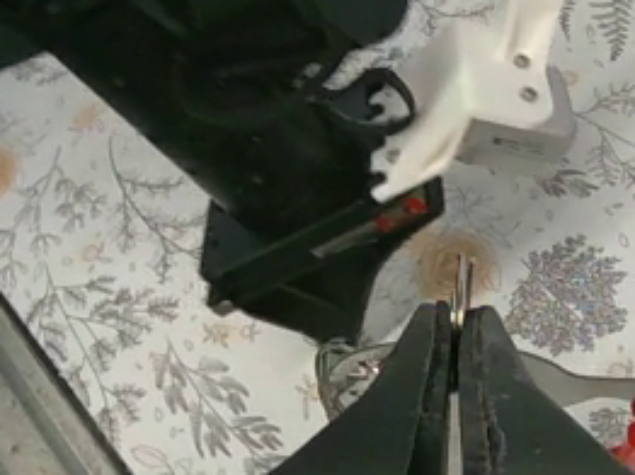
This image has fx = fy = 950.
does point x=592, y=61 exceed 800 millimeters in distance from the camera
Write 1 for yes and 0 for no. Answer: 0
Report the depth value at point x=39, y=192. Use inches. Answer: 22.6 inches.
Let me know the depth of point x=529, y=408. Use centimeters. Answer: 9.8 centimeters.
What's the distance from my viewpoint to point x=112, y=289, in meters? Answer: 0.528 meters.
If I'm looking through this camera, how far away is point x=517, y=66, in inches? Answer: 13.1 inches.
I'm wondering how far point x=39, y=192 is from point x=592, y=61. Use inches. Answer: 12.8 inches.
